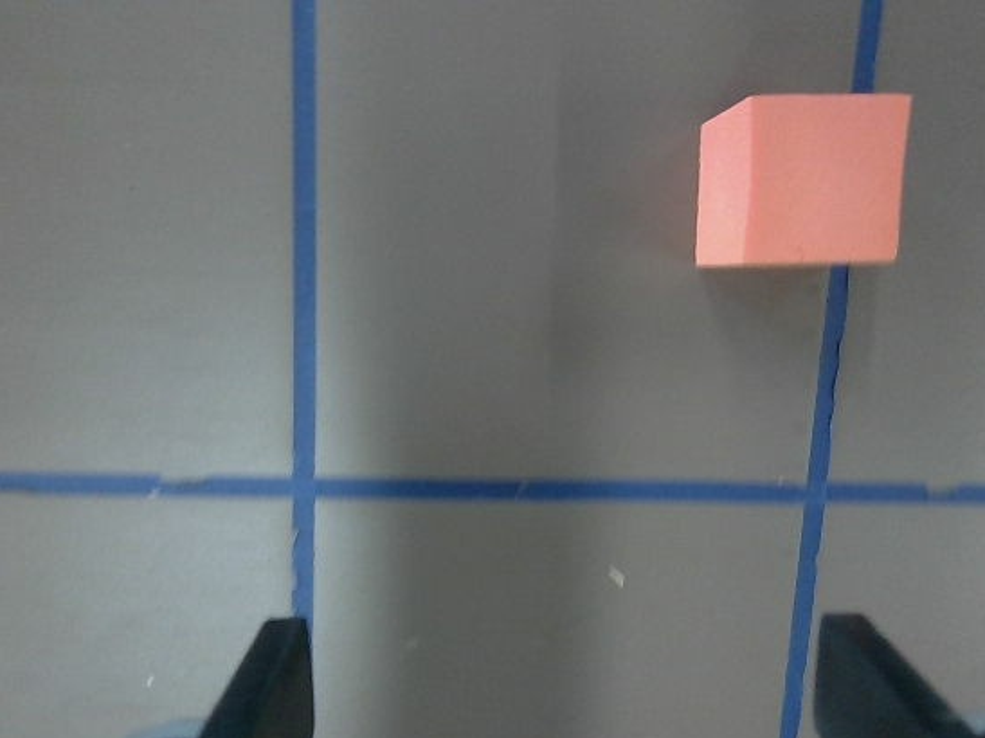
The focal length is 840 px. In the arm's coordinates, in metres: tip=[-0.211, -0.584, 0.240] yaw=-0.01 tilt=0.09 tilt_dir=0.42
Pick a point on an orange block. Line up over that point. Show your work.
Orange block: at (804, 179)
Where the gripper would land: (497, 429)
Gap right in the picture ≈ 0.113 m
Gap up in the picture ≈ 0.102 m
Picture right, in the arm's axes = (cos(yaw), sin(yaw)) = (cos(-0.01), sin(-0.01)) = (1.000, -0.010)
Picture up, in the arm's axes = (-sin(yaw), cos(yaw)) = (0.010, 1.000)
Move = gap right × picture right + gap up × picture up = 0.113 × (1.000, -0.010) + 0.102 × (0.010, 1.000) = (0.114, 0.101) m
Target = tip + move = (-0.211, -0.584) + (0.114, 0.101) = (-0.097, -0.483) m
Distance to move = √(0.114² + 0.101²) = 0.152 m
Lined up before moving (within 0.02 m)? 0.152 ≥ 0.02, so no
